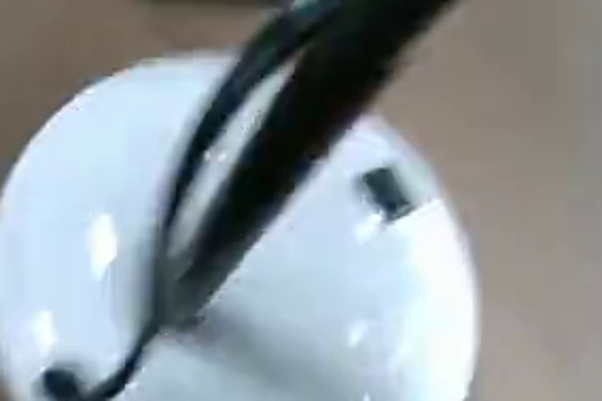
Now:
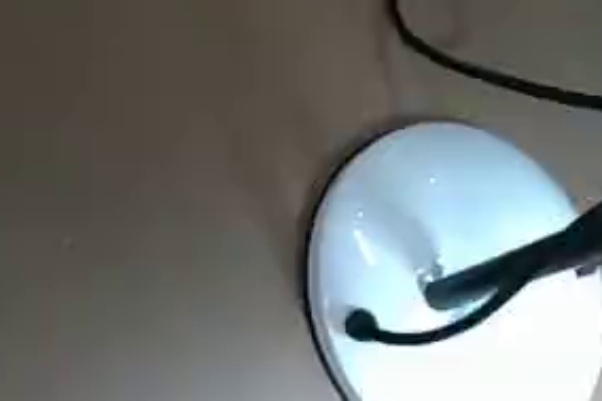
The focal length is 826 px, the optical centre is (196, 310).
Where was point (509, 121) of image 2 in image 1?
hidden
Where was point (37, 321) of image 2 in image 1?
out of view
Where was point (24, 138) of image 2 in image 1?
out of view
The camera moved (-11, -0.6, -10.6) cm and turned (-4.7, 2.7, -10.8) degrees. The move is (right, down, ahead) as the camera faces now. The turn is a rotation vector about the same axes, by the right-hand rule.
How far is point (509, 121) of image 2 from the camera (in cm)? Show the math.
Same point in image 1: hidden, so can't triangulate
Estimated depth ≈ 37.6 cm
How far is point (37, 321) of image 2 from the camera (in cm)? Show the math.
Same point in image 1: out of view, so can't triangulate
Estimated depth ≈ 27.5 cm
